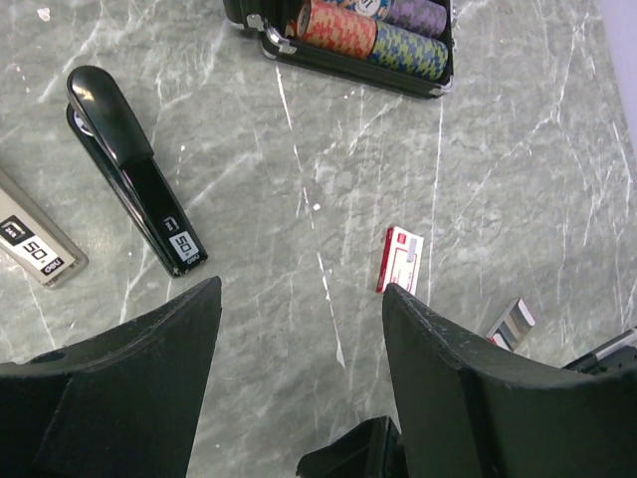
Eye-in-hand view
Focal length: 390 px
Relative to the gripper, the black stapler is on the left.
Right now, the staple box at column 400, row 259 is 25.4 centimetres from the gripper tips.
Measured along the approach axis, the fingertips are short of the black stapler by 11.3 centimetres.
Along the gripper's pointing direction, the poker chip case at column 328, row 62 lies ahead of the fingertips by 28.0 centimetres.
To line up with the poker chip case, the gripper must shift right.
